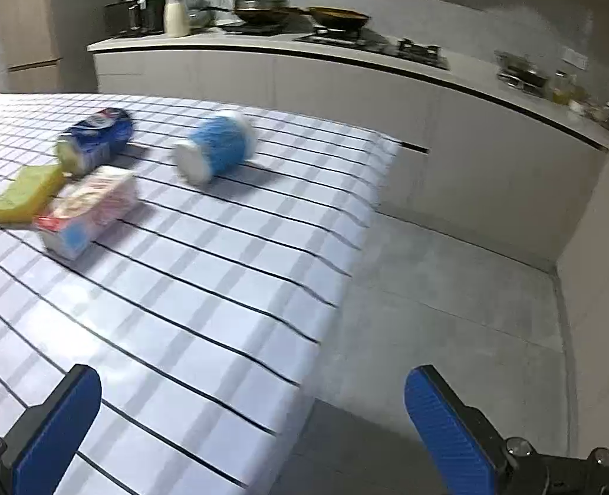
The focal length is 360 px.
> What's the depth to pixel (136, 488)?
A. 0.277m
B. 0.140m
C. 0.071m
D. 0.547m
B.
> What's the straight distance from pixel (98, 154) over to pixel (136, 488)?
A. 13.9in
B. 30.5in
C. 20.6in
A.
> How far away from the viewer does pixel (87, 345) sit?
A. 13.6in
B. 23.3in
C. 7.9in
C.
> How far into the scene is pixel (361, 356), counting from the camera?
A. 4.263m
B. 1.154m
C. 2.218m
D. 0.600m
B.
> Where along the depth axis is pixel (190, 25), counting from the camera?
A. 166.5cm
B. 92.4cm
A.
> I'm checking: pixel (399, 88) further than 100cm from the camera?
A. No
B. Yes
B.
